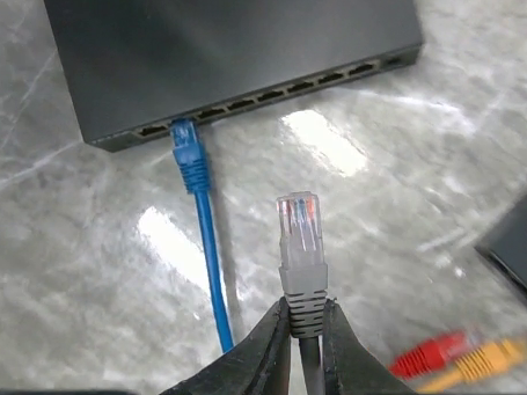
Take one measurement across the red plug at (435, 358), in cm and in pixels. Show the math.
True size ≈ 1.4 cm
Endpoints: (427, 341), (441, 368)
Size in the image = √((441 - 427)² + (368 - 341)²) = 30 px
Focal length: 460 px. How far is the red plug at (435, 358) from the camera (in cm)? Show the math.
Distance = focal length · true size / size in the image = 460 · 1.4 / 30 = 21.5 cm
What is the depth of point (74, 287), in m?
0.234
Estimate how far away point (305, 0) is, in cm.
19.7
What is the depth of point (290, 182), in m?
0.226
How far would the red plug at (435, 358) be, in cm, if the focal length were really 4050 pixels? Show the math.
Distance = focal length · true size / size in the image = 4050 · 1.4 / 30 = 189.0 cm
